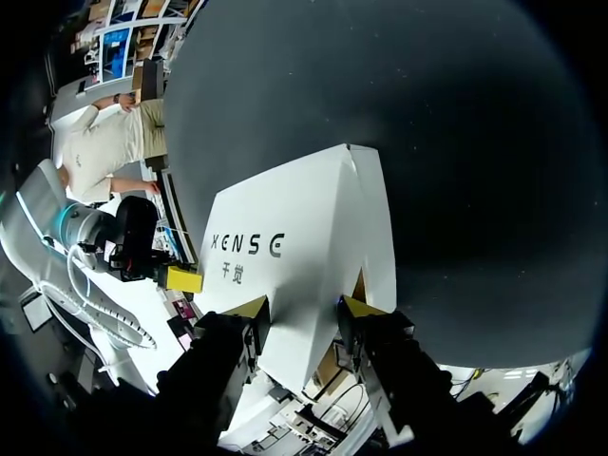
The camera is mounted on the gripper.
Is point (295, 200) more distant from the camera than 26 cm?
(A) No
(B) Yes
A
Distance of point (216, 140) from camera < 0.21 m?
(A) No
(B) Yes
A
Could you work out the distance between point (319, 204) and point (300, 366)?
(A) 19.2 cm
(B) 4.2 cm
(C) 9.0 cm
C
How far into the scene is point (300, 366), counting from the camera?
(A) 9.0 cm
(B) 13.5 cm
A
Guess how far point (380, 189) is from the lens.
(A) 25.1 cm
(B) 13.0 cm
B
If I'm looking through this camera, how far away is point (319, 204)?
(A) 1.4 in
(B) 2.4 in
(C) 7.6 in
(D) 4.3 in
D
